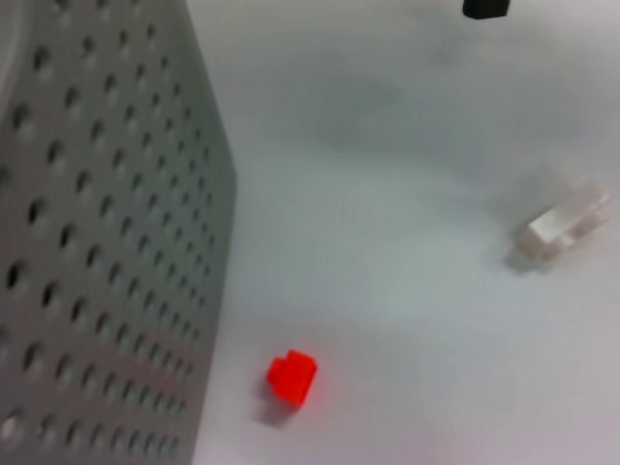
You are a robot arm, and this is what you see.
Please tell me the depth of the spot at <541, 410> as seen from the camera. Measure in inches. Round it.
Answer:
approximately 8 in
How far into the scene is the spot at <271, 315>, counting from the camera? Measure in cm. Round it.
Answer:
approximately 22 cm
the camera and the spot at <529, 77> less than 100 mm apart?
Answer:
no
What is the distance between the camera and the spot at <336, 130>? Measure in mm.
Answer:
approximately 246 mm
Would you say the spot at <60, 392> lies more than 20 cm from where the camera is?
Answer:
no
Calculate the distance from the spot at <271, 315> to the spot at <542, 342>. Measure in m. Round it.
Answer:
approximately 0.10 m
